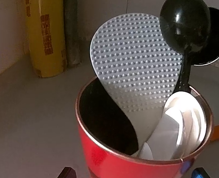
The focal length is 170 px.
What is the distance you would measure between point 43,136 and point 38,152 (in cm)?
3.5

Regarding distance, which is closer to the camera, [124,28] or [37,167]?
[124,28]

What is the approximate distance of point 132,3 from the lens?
44.5 cm

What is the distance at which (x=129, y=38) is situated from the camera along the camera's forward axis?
0.139 metres

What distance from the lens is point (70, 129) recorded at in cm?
29.7

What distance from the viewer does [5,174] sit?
217 millimetres

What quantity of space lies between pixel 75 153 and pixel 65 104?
130mm

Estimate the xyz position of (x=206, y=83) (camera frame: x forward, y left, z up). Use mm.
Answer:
(444, -291, 28)

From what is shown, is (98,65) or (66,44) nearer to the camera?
(98,65)

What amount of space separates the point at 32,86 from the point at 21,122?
0.129 meters

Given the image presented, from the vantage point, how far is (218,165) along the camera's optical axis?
22.4 cm

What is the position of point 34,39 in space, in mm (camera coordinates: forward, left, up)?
(389, 197, 137)

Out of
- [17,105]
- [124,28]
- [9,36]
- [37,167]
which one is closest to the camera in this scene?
[124,28]

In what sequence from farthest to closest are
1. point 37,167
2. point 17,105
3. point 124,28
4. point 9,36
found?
point 9,36
point 17,105
point 37,167
point 124,28

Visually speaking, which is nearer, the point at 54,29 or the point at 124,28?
the point at 124,28

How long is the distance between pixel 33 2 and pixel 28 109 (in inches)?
9.94

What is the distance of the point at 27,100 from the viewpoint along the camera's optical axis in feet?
1.212

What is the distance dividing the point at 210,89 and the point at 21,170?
0.505 metres

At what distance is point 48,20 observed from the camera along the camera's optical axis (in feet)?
1.197

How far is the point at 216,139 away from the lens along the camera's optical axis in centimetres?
27.0

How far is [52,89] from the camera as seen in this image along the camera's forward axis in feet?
1.311

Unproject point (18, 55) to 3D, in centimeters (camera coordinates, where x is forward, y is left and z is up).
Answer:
(51.2, 31.7, 13.2)

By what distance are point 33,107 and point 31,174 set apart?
164 mm
